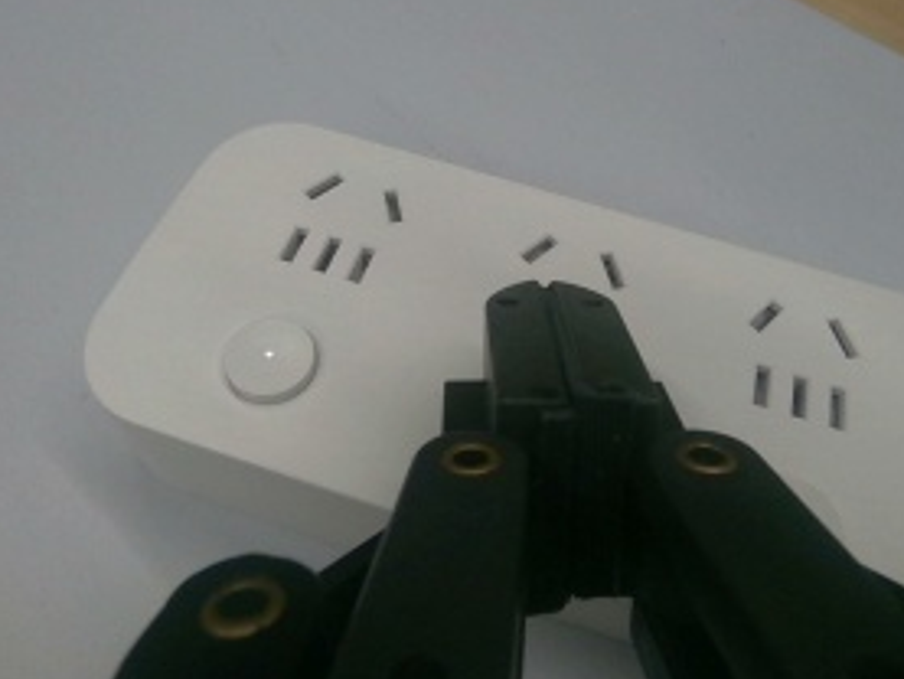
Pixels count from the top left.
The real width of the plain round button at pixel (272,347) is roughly 1.4 centimeters.
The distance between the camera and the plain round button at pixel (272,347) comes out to 11.2 centimeters.
